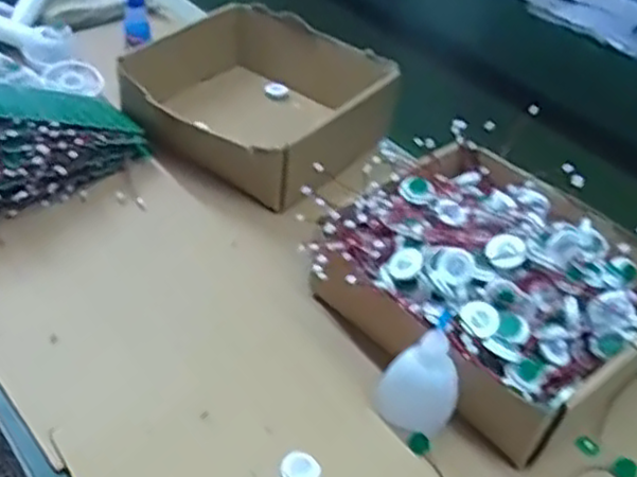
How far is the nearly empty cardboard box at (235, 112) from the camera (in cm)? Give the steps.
Opposite edges: (137, 47), (343, 171)
Real size ≈ 22.7 cm
Size in pixels = √((343 - 137)² + (171 - 47)²) = 240 px
Focal length ≈ 730 px
Depth = focal length · real size / size in pixels = 730 · 22.7 / 240 = 69.0 cm
